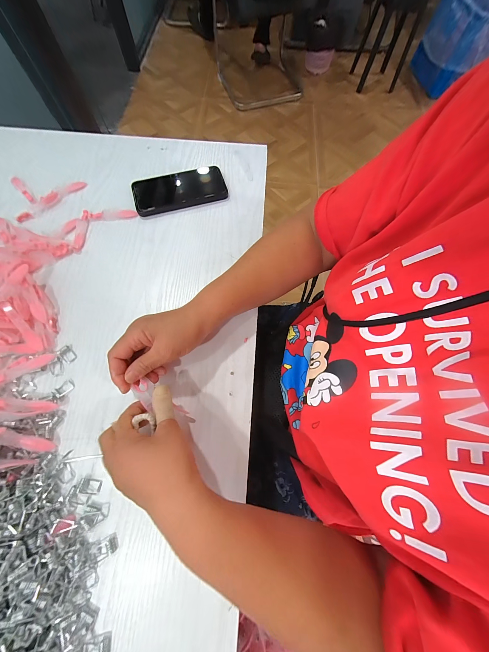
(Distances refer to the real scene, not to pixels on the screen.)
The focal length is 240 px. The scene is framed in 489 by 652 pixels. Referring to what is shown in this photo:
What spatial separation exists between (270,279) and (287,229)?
0.069 m

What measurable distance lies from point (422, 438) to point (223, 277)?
0.810ft

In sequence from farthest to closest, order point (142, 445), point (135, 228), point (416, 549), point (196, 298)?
point (135, 228) > point (196, 298) > point (142, 445) > point (416, 549)

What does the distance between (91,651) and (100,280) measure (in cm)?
40.9

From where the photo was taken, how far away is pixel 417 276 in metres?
0.185

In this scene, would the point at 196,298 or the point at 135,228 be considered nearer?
the point at 196,298

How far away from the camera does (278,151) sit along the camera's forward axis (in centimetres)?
137.6

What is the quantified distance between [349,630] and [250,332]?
0.281m

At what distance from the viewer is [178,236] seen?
39.2 cm

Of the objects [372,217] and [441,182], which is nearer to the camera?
[441,182]

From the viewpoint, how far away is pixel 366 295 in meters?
0.222

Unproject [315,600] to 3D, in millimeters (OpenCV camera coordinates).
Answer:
(54, 210, 181)

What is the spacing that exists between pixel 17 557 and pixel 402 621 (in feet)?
1.099

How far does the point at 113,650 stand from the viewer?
0.224 m

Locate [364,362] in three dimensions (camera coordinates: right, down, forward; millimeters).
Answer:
(111, 34, 219)

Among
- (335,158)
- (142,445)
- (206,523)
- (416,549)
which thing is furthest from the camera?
(335,158)

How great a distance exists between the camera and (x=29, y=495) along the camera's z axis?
0.252 metres

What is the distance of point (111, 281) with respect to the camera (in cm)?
36.2

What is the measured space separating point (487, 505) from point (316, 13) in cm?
203.4

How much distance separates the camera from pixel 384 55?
1.325 metres

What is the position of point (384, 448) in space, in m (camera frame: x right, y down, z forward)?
(0.108, 0.094, 0.182)

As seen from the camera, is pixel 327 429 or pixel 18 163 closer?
pixel 327 429

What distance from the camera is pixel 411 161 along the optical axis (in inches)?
7.45
